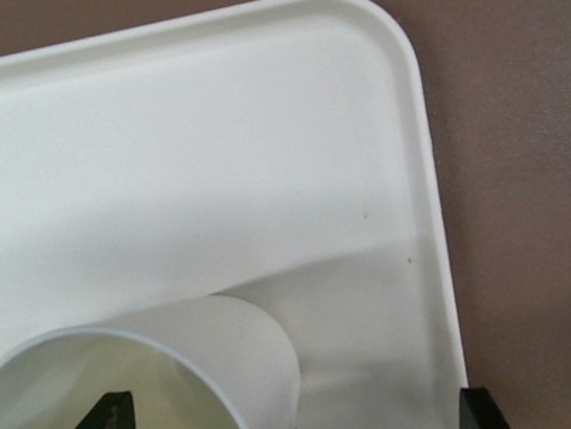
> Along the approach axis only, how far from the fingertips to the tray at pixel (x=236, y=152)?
4.1 centimetres.
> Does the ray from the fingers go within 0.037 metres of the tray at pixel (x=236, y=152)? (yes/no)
No.
